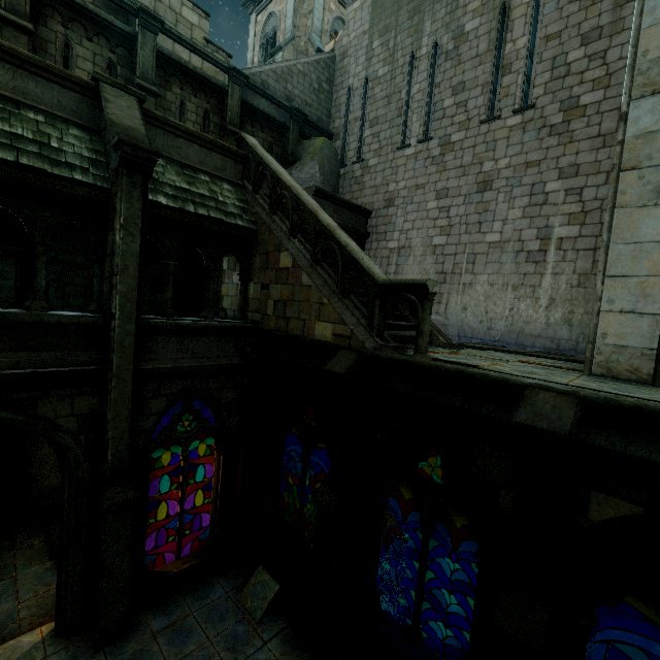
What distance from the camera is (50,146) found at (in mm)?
5852

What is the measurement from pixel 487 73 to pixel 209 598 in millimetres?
16782

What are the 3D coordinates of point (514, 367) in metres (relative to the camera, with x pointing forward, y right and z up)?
(5.36, 2.99, -0.61)

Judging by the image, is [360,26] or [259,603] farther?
[360,26]

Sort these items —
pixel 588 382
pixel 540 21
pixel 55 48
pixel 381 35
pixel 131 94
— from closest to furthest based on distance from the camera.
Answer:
pixel 588 382 → pixel 131 94 → pixel 55 48 → pixel 540 21 → pixel 381 35

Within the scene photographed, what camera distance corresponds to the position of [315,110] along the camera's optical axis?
14.9 metres

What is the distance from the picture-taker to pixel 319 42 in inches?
740

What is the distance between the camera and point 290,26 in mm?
18891

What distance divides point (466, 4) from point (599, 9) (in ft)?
14.3

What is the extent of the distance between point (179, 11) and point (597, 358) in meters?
14.8

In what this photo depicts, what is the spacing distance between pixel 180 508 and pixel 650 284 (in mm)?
10051

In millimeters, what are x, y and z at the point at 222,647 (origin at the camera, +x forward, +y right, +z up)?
(6594, -2153, -6336)

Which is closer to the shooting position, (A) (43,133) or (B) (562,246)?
(A) (43,133)

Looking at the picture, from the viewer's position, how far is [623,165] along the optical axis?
4.94 m

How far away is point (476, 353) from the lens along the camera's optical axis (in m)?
7.32

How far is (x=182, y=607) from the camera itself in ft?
24.0

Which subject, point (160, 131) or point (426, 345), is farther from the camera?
point (160, 131)

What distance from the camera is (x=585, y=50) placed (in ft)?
29.2

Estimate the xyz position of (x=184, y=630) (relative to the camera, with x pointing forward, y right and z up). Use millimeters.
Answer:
(6863, -3035, -6252)

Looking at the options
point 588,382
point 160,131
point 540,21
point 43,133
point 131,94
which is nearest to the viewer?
point 588,382

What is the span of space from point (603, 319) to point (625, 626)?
14665mm

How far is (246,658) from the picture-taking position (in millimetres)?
6402

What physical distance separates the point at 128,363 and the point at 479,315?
9213 millimetres
